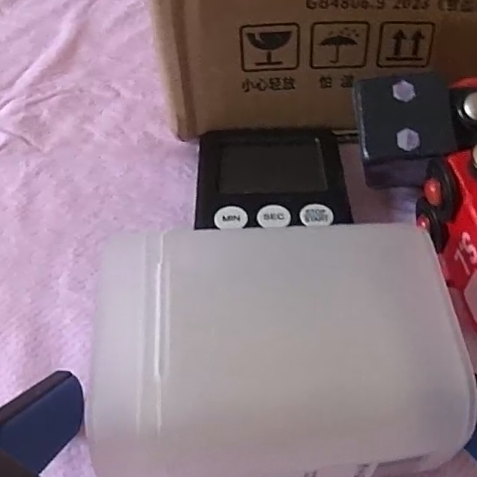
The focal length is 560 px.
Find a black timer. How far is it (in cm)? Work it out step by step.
Position in the image: (257, 179)
Endpoints: (198, 180), (342, 177)
Apparent size = √((342 - 198)² + (180 - 177)²) = 144 px
Real size ≈ 5.1 cm
Distance = focal length × real size / apparent size = 560 × 5.1 / 144 = 19.8 cm
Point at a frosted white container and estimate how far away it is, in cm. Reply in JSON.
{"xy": [257, 358], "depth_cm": 11.2}
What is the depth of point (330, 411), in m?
0.107
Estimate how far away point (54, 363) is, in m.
0.159
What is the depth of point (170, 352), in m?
0.111
